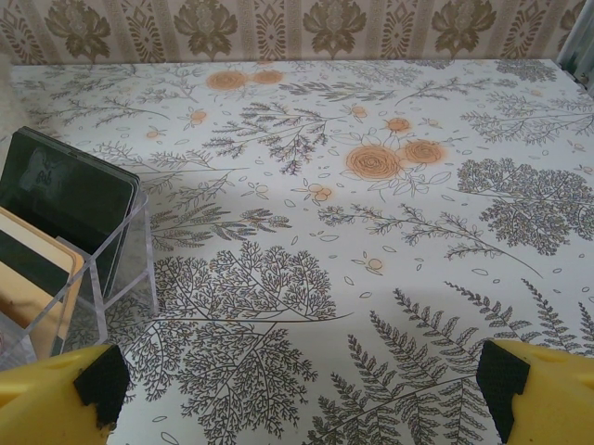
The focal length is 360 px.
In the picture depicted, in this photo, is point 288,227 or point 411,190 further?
point 411,190

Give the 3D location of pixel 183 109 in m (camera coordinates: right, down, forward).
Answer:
(-0.104, -0.100, 0.321)

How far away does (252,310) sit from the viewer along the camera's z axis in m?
0.189

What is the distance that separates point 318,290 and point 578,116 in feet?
0.944

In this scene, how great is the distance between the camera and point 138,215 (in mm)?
165

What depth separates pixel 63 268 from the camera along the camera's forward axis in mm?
142

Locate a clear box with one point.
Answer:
(83, 250)

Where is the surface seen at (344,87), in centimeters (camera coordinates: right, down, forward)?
(4.3, -12.8, 34.4)

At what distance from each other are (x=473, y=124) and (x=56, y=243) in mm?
304

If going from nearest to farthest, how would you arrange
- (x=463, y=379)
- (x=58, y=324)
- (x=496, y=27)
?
(x=58, y=324), (x=463, y=379), (x=496, y=27)

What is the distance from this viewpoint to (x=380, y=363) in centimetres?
17.0

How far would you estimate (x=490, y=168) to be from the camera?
0.867ft

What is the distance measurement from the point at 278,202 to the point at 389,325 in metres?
0.107

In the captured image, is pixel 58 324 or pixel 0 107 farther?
pixel 0 107

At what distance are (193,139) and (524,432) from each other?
0.905 ft

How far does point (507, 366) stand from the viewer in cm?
8.3

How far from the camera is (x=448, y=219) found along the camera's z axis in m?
0.231

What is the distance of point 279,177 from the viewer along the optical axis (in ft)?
0.850
